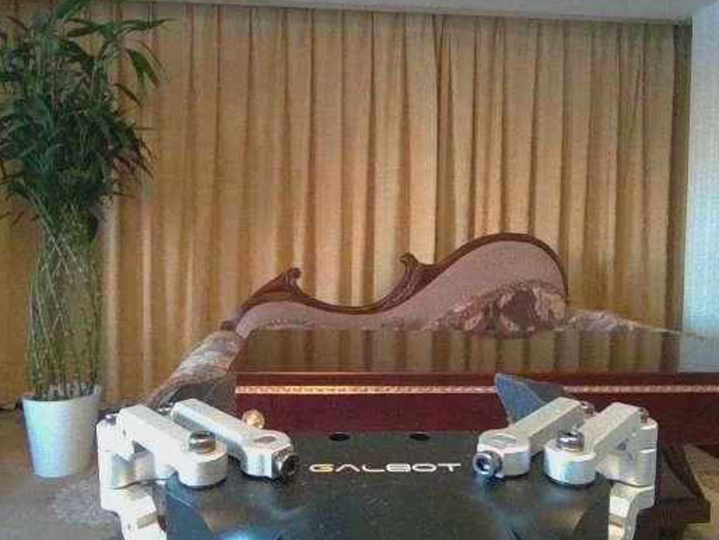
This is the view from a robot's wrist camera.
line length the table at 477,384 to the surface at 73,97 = 2.07 m
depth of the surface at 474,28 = 3.24 m
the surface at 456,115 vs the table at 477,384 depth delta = 2.14 m
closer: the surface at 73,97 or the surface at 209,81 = the surface at 73,97
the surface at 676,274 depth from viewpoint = 3.43 m
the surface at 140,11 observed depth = 2.99 m
